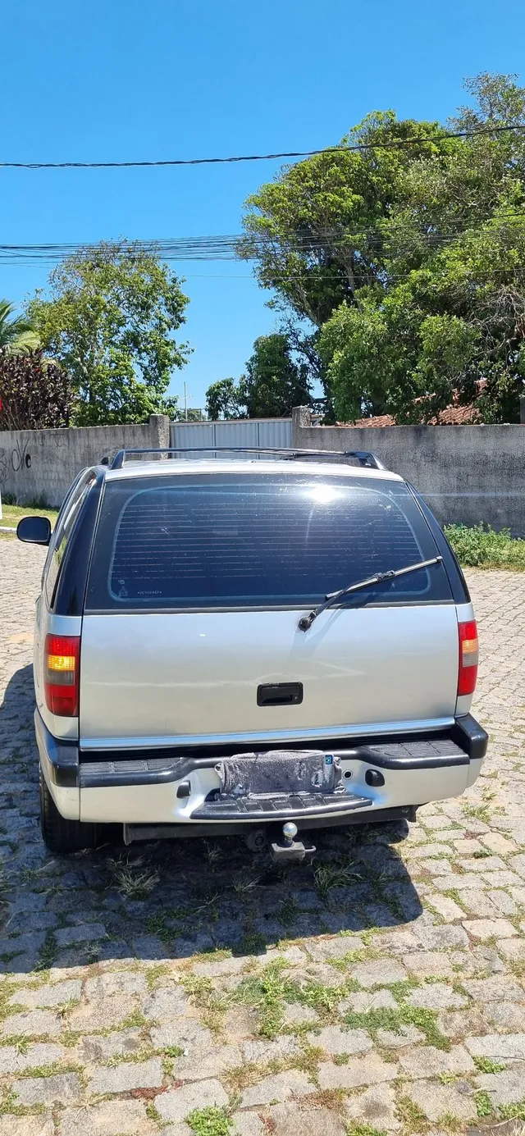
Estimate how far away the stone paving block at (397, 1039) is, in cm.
248.2
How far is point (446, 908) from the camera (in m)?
3.18
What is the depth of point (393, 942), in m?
2.96
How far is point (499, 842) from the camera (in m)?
3.70
